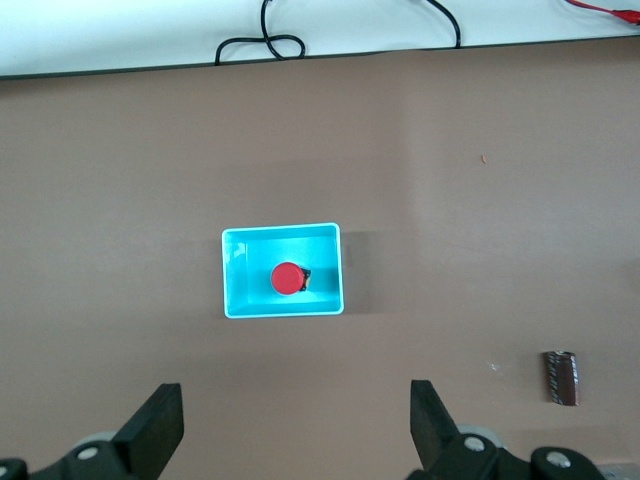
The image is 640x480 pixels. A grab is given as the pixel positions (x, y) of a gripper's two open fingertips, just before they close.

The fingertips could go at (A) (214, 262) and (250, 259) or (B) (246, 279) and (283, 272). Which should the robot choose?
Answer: A

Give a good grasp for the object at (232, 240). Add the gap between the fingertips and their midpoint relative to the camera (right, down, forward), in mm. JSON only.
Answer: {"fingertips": [[284, 220], [285, 241]], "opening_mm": 27, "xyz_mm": [-49, -17, 498]}

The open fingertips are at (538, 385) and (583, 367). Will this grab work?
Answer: Yes

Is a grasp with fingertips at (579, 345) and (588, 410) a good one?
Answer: No

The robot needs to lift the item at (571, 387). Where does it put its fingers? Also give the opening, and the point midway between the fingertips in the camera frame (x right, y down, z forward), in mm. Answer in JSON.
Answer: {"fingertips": [[542, 376], [580, 376]], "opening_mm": 47, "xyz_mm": [303, 169, 489]}

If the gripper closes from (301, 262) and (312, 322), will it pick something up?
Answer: No

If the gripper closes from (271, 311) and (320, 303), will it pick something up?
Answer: No

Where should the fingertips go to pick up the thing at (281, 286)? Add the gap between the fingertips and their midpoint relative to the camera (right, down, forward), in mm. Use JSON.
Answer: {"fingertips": [[287, 254], [294, 302]], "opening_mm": 60, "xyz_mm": [-40, 42, 483]}

